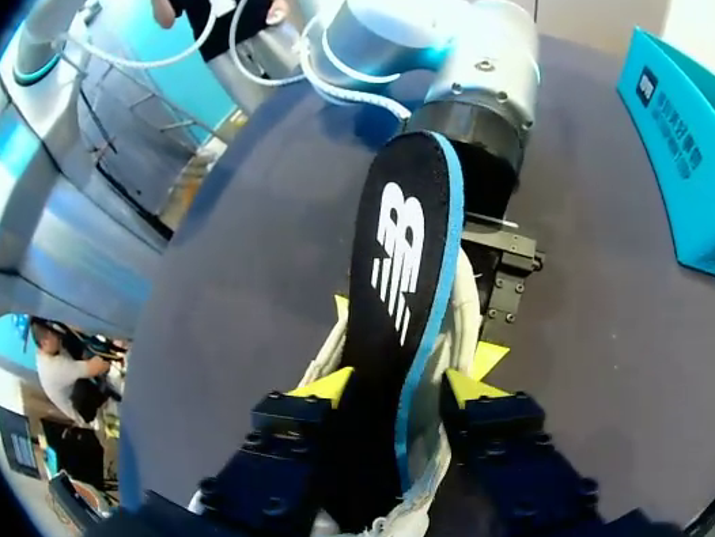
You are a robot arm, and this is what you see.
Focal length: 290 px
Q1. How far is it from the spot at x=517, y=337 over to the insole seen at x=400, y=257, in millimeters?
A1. About 151 mm.

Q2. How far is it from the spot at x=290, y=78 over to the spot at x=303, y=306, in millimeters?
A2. About 472 mm.

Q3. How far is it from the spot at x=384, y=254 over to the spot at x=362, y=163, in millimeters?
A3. About 227 mm.

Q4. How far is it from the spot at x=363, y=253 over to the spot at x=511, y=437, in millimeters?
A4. About 96 mm.

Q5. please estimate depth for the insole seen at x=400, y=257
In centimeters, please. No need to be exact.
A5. Estimated at 10 cm.

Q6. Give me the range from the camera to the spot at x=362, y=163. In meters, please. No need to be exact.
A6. About 0.31 m.

